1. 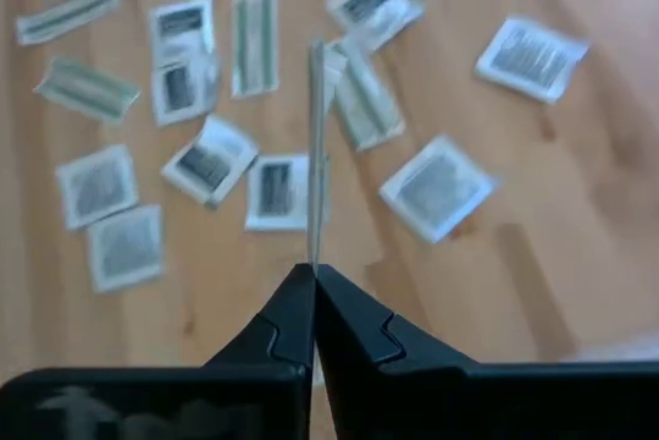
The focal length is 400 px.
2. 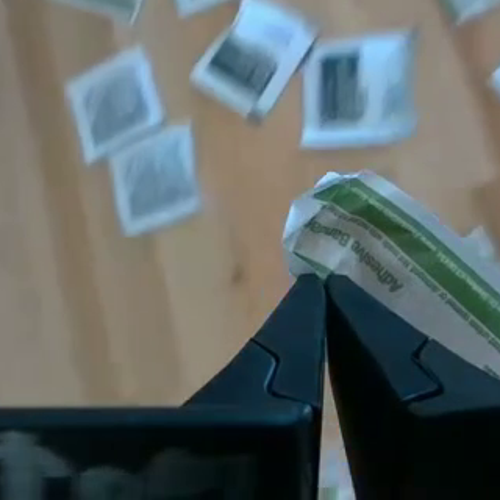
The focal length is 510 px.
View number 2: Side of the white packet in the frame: right.
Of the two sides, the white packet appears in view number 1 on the right.
